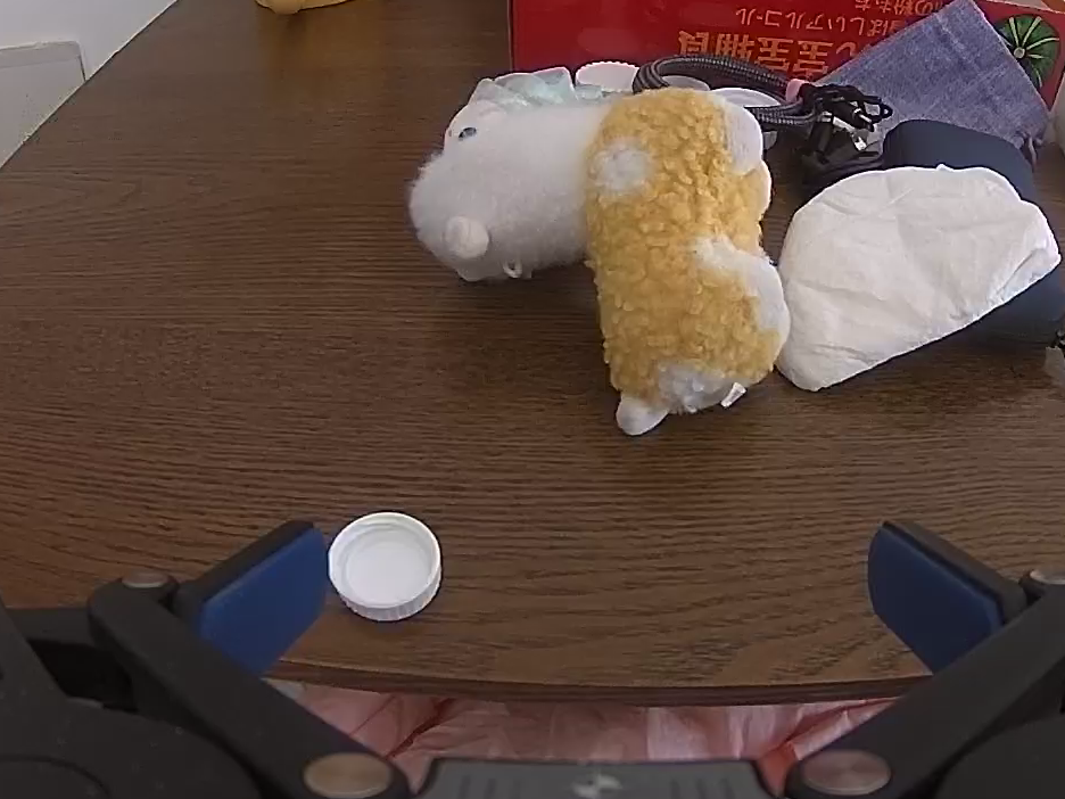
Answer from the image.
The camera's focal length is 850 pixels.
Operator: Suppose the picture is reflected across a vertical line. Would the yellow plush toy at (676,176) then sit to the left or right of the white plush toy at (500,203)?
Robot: Left.
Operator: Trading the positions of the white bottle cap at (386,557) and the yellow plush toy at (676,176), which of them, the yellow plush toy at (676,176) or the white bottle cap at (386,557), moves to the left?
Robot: The yellow plush toy.
